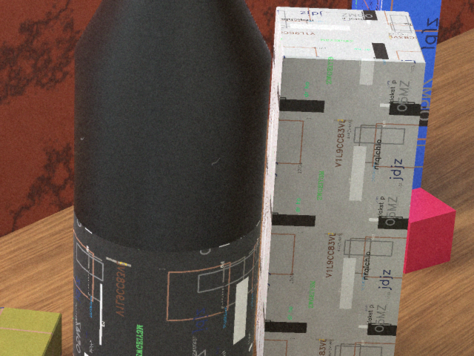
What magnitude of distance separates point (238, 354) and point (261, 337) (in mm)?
125

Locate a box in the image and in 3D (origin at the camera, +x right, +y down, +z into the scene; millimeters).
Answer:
(338, 181), at (52, 2, 815)

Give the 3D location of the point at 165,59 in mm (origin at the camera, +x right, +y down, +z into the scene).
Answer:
(-30, -50, 672)

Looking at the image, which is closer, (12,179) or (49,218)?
(49,218)

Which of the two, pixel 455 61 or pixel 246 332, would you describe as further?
pixel 455 61

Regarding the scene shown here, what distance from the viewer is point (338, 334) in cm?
85.5

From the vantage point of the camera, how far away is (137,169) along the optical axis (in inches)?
27.15

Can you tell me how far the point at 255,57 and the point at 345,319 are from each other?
21.0cm

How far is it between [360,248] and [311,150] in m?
0.063

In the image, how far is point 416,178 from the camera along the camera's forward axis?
1.075m

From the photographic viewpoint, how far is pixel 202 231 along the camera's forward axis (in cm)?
70.4

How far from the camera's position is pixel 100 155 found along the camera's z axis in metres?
0.697

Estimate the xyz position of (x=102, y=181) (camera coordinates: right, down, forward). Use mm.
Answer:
(-59, 1, 701)

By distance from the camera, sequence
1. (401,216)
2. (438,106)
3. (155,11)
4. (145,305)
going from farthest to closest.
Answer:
(438,106) → (401,216) → (145,305) → (155,11)

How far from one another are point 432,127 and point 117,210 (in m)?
0.563

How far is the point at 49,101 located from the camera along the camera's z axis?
1.386 meters

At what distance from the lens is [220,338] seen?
73.6cm

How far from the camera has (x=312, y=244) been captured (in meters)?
0.831
